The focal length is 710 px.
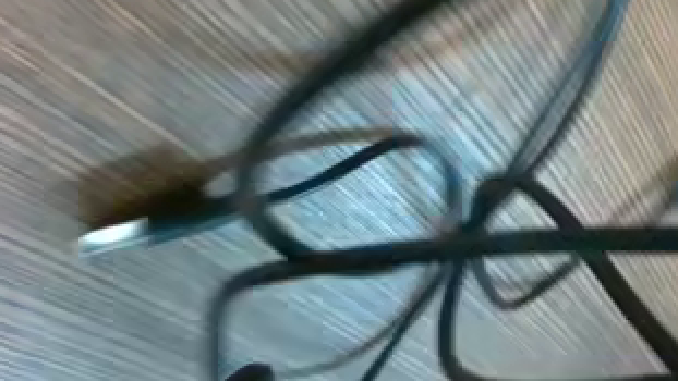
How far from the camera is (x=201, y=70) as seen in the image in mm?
155

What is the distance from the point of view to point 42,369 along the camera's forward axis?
0.585ft

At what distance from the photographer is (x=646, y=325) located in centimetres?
30.1

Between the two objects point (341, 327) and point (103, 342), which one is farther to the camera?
point (341, 327)

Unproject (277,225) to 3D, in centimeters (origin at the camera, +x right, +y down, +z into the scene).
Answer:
(-1.4, 0.9, 18.5)

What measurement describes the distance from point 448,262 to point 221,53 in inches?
4.00

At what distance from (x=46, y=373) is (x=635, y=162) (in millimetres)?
187

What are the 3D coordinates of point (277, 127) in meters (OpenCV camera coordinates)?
(-0.013, -0.015, 0.169)

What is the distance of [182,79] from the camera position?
0.506ft

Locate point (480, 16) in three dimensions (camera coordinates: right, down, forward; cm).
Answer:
(3.6, -4.5, 17.6)

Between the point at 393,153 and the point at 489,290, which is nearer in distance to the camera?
the point at 393,153

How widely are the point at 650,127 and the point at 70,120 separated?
0.585 feet

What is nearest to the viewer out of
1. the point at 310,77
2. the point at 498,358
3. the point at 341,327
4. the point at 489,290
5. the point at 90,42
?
the point at 90,42

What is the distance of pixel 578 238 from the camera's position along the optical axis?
0.24 m

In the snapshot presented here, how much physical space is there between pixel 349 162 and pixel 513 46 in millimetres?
54

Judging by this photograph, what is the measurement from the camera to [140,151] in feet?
0.52

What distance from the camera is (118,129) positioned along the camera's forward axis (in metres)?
0.15

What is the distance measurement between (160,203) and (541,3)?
0.354 feet

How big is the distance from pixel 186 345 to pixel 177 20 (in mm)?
87

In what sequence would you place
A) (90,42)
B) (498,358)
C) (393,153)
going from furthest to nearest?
(498,358) → (393,153) → (90,42)

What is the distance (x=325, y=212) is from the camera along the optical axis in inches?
7.44

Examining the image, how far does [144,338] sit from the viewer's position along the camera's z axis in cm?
18.6

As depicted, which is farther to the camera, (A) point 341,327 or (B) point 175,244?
(A) point 341,327
